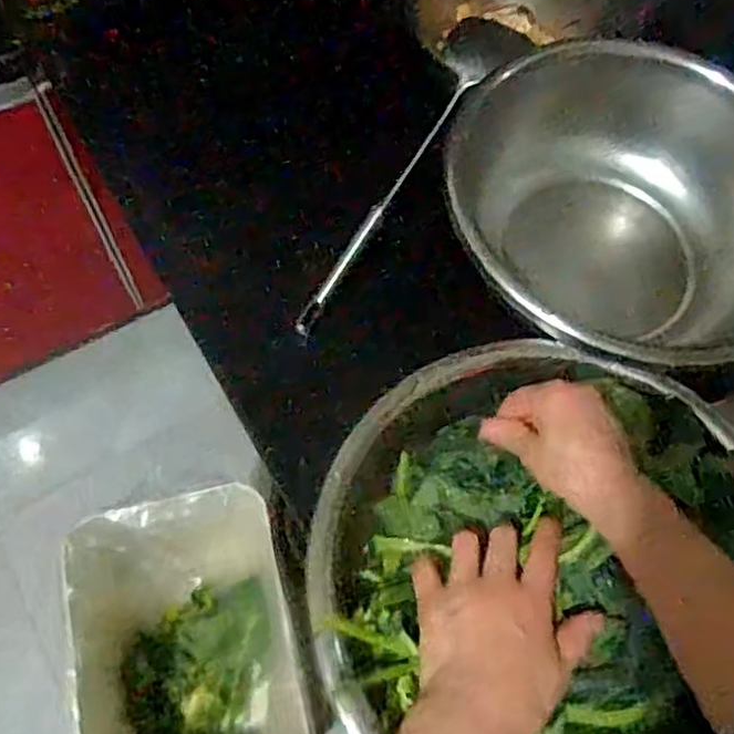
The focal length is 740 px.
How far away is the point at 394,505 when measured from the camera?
0.558m

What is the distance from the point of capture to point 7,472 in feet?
4.315

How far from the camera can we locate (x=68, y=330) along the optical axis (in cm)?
134.1

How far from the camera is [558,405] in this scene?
492mm

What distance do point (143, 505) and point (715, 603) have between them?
45.5cm

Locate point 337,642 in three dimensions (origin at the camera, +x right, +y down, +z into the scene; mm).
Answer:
(-18, 170, 472)

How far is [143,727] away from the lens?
0.722 metres

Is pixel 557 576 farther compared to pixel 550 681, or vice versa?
pixel 557 576

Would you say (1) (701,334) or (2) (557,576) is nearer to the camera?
(2) (557,576)

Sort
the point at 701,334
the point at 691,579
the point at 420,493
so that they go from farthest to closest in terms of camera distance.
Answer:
the point at 701,334 → the point at 420,493 → the point at 691,579

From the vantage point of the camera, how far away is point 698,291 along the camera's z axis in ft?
2.297

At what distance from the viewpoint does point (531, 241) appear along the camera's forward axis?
73.5 centimetres

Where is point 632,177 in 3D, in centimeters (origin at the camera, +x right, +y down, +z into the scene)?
(26.9, -19.2, 73.7)

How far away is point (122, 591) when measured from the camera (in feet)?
2.453

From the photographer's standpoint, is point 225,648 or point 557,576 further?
point 225,648

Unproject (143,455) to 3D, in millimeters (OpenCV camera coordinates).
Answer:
(-413, 162, 1393)

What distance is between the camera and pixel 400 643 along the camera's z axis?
48.7cm

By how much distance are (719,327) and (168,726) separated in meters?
0.638

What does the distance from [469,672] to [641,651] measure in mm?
131

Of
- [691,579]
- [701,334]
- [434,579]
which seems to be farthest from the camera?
[701,334]

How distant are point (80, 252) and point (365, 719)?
1076 millimetres

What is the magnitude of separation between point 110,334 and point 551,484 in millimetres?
1071

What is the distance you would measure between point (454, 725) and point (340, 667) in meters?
0.082
